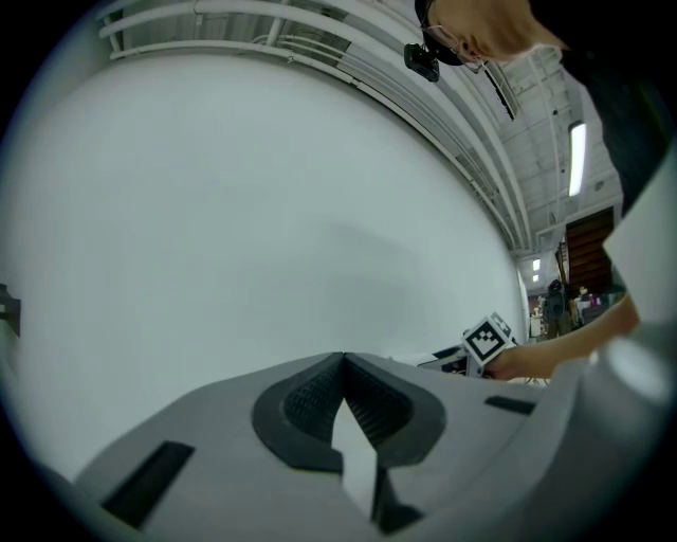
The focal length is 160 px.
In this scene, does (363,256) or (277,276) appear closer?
(277,276)

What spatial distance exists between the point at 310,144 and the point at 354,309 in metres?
0.490

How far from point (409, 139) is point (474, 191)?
49.18 inches

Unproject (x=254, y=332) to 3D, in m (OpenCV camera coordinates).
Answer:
(-0.142, 0.106, 0.238)

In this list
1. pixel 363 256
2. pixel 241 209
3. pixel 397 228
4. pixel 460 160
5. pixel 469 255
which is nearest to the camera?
pixel 241 209

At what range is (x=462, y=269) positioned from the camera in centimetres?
68.1

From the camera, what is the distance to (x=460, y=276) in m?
0.647

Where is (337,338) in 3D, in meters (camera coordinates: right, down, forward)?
(-0.002, 0.138, 0.305)

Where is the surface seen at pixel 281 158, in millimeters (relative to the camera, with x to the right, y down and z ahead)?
(-148, -288, 351)

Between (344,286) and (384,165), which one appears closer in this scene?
(344,286)

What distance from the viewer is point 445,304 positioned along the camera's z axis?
20.77 inches

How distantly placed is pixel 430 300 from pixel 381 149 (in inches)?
25.91

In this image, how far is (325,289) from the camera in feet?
1.046

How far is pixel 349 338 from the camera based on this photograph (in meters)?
0.316

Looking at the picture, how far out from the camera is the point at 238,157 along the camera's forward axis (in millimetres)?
296

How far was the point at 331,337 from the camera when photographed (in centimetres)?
29.9

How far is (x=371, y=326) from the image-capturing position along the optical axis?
34.9 centimetres

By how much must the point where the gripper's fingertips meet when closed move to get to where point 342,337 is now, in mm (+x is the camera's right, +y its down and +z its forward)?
(-2, 84, 199)

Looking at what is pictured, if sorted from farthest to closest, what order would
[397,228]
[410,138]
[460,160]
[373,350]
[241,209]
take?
[460,160], [410,138], [397,228], [373,350], [241,209]

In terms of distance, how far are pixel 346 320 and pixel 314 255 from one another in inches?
5.89

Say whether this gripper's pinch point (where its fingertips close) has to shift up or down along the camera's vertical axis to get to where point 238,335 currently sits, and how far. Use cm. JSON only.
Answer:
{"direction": "down", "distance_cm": 5.4}

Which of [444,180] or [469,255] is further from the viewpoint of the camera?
[444,180]

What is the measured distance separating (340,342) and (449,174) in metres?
1.514

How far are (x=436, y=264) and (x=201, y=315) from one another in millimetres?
691

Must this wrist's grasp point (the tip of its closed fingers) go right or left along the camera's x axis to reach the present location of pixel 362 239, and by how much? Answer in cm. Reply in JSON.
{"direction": "right", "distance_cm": 5.1}

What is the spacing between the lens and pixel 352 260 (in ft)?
1.209

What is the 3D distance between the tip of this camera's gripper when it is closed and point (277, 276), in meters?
0.213
